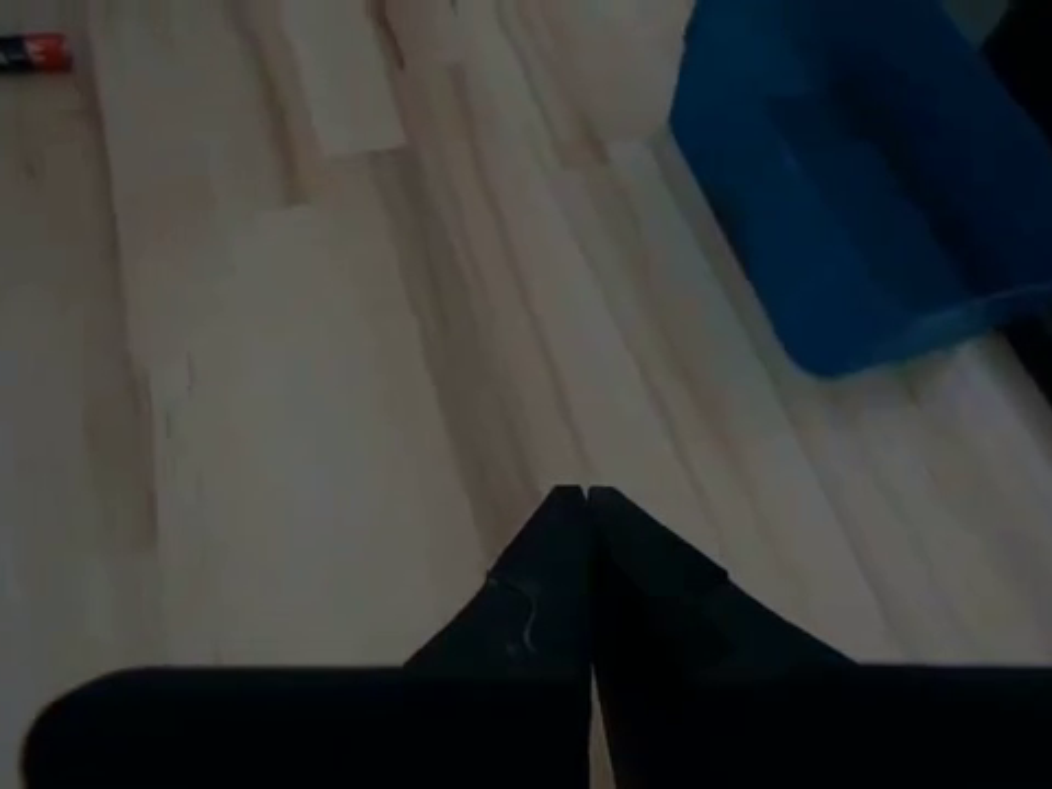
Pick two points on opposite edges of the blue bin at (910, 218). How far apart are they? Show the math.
True size ≈ 13.6 cm
Opposite edges: (726, 230), (1000, 87)
Apparent size = sqrt((1000 - 726)^2 + (230 - 87)^2) = 309 px
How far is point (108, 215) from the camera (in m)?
0.306
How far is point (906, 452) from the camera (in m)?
0.310
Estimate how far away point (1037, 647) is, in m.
0.281
